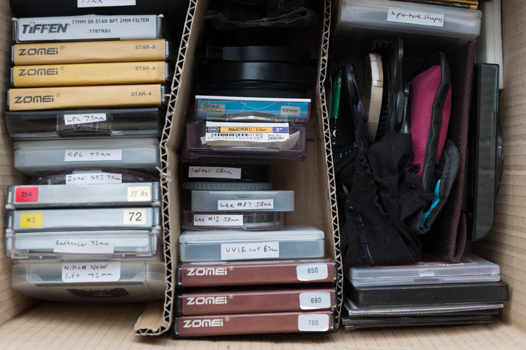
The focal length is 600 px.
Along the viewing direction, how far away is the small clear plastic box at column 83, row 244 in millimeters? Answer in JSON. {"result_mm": 338}
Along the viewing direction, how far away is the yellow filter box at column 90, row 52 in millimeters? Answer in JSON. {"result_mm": 352}
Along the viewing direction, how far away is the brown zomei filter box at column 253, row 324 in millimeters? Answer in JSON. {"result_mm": 339}
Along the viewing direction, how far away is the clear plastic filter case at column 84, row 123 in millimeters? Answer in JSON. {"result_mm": 345}
